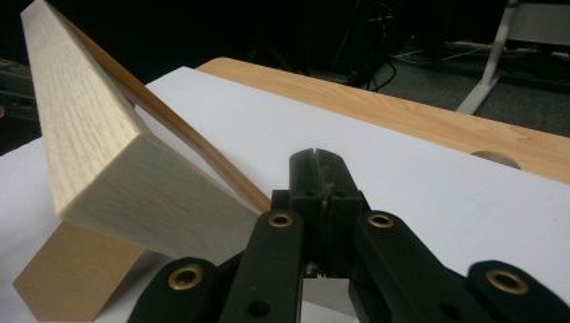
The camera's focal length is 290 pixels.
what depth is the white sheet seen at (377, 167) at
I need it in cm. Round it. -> 30cm
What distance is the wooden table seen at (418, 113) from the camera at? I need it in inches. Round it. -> 15in
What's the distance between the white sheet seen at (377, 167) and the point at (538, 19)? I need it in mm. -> 1412mm
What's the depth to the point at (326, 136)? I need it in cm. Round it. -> 35cm
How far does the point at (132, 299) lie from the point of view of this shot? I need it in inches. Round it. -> 9in
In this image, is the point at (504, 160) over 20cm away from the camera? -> Yes
